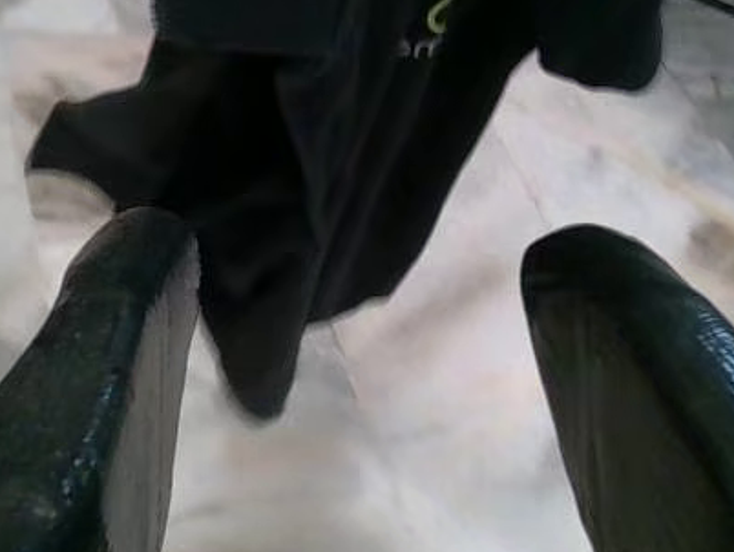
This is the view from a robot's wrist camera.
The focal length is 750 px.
whats closer to the camera the surface at column 50, row 81 or the surface at column 52, row 366
Answer: surface at column 52, row 366
Report the depth value at the surface at column 723, row 399. I need it in cm. Number only.
Answer: 6.4
Distance of the surface at column 192, row 536 relative to the surface at column 59, row 92 (cm)? Number only.
Answer: 61.7
